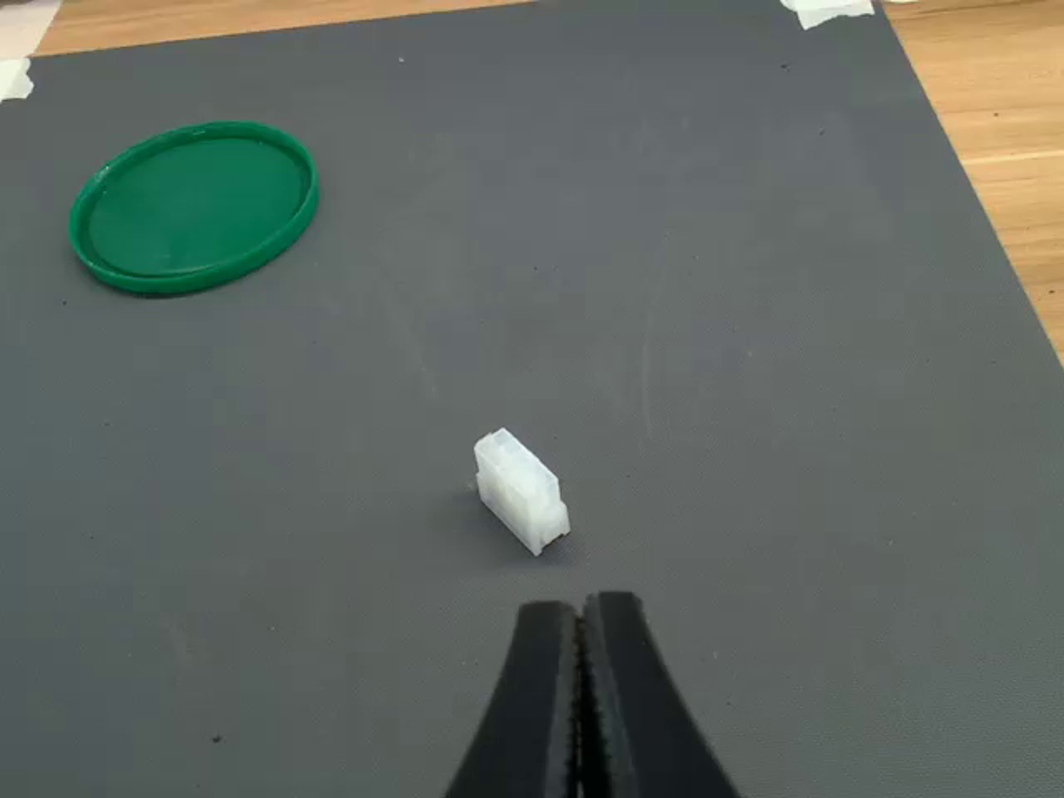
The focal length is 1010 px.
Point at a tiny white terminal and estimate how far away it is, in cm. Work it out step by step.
Position in the image: (519, 489)
Endpoints: (475, 443), (562, 534)
Apparent span = sqrt((562 - 475)^2 + (534 - 443)^2) = 126 px
Actual span ≈ 3.3 cm
Depth = focal length * actual span / apparent span = 1010 * 3.3 / 126 = 26.5 cm
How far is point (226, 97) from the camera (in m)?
0.401
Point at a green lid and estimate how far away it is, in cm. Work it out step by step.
Position in the image: (195, 203)
Endpoints: (71, 249), (314, 168)
Apparent span = sqrt((314 - 71)^2 + (249 - 168)^2) = 256 px
Actual span ≈ 8.5 cm
Depth = focal length * actual span / apparent span = 1010 * 8.5 / 256 = 33.5 cm
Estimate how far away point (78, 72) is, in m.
0.424
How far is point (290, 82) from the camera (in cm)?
40.3
